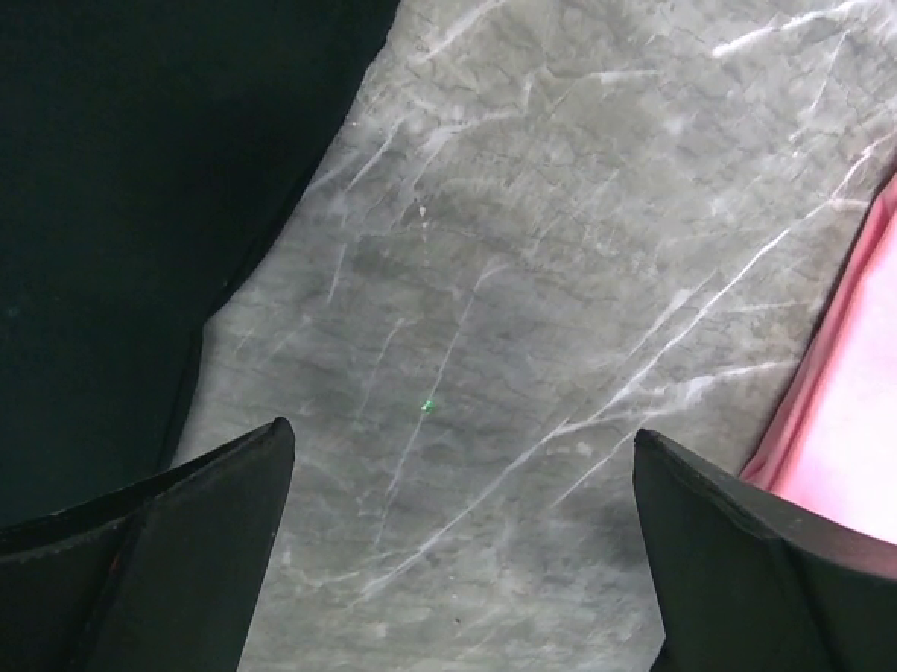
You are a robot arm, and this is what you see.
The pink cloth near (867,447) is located 22 cm from the end effector's fingertips.
